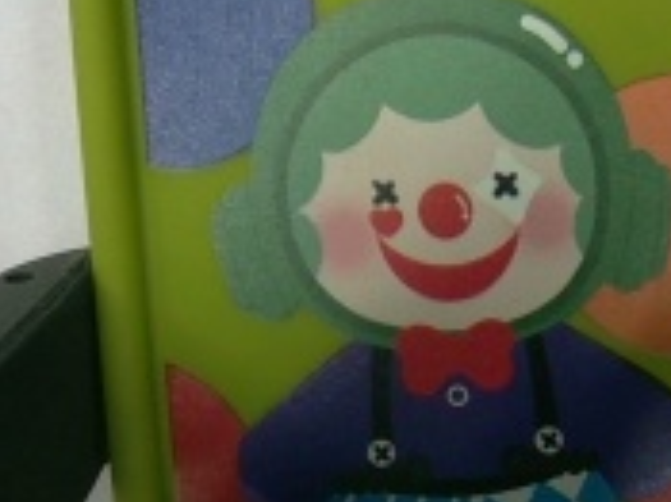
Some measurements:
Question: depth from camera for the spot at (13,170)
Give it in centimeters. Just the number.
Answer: 11.0

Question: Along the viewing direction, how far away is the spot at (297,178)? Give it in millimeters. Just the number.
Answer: 83

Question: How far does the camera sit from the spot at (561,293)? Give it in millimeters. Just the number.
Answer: 82

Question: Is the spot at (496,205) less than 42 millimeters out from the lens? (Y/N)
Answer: N

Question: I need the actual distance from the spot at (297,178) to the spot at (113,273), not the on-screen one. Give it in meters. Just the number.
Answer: 0.021

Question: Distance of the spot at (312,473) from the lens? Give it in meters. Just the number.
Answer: 0.086

